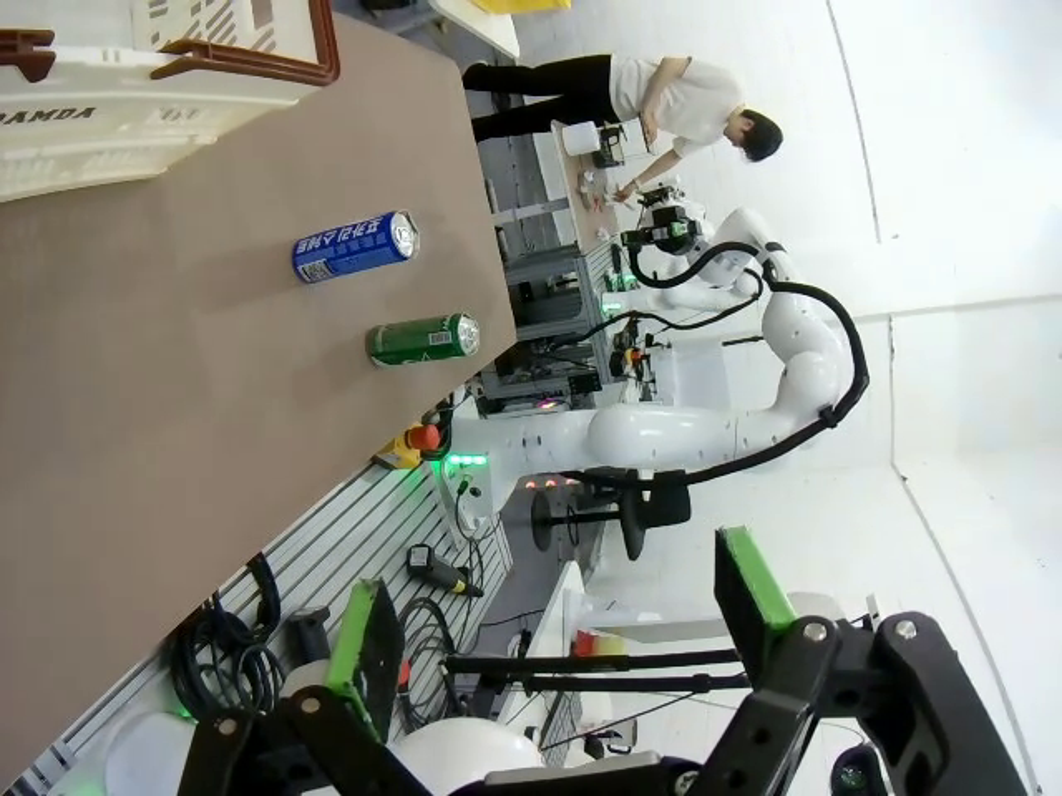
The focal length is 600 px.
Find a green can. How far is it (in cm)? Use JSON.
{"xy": [448, 335], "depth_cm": 67.8}
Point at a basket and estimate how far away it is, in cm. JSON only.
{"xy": [108, 100], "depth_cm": 22.7}
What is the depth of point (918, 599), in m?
2.926
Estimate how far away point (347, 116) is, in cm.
70.3
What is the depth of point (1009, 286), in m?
3.623
